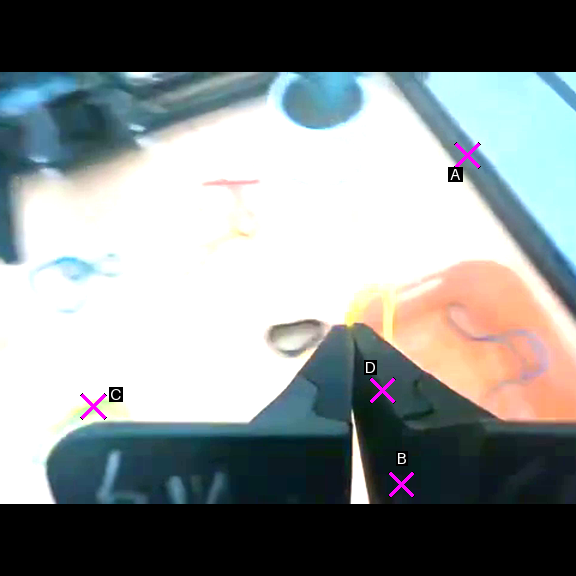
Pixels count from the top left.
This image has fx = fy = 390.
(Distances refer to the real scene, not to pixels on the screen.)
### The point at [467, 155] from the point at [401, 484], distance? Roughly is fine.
43 cm

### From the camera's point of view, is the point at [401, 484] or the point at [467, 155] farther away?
the point at [467, 155]

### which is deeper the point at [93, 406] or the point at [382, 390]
the point at [93, 406]

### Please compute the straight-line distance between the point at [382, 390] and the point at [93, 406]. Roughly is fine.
33 cm

